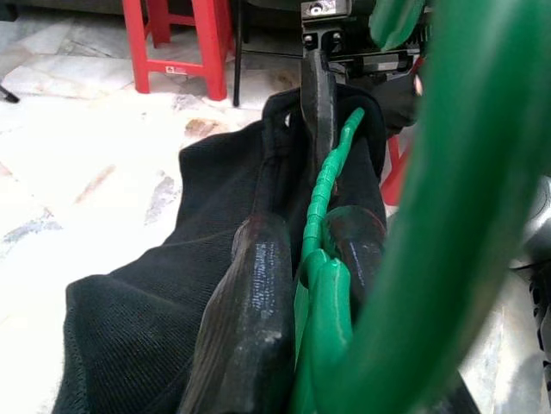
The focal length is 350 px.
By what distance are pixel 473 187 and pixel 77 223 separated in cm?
110.9

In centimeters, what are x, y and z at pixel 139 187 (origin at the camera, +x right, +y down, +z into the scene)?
(-42.6, -6.1, 105.4)

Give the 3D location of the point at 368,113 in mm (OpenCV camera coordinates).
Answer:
(52, -55, 205)

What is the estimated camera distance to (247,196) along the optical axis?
18.5 centimetres

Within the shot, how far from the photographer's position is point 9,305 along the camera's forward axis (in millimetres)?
856

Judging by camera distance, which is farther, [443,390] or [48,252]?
[48,252]

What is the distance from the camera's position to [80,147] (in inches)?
44.25

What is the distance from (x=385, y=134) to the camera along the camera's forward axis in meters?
0.21

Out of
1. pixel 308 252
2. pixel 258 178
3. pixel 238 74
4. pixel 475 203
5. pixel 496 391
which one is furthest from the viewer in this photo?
pixel 238 74

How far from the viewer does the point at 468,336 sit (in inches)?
2.24

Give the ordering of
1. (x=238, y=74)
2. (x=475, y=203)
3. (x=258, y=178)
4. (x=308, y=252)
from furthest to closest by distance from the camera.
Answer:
(x=238, y=74) → (x=258, y=178) → (x=308, y=252) → (x=475, y=203)

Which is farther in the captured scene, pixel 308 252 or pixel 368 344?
pixel 308 252

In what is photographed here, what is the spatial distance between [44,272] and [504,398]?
3.856 feet

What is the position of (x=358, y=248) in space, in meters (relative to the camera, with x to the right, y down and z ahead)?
(0.016, 0.008, 0.071)

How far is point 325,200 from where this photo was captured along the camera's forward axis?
0.12 meters

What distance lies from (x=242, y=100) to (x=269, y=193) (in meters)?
1.19

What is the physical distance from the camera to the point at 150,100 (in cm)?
125.4

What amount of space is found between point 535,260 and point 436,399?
28.2cm

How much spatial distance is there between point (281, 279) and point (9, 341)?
102.4 centimetres

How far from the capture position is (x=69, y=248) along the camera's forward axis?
37.01 inches

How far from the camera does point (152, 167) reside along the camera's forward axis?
3.595 feet

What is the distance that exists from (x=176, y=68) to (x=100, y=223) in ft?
2.01

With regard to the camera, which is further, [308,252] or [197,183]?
[197,183]
